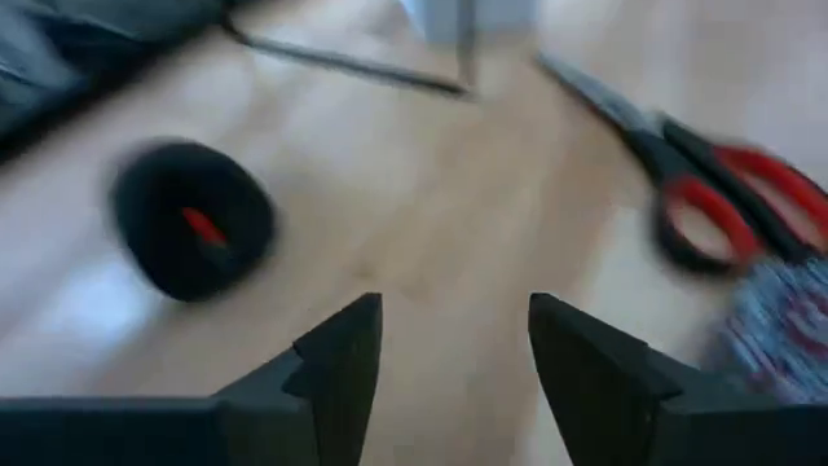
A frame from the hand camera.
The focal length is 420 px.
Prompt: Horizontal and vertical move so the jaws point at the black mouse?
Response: 10.7 cm to the left / 0.4 cm up

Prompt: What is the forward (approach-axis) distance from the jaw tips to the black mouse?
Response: 7.6 cm

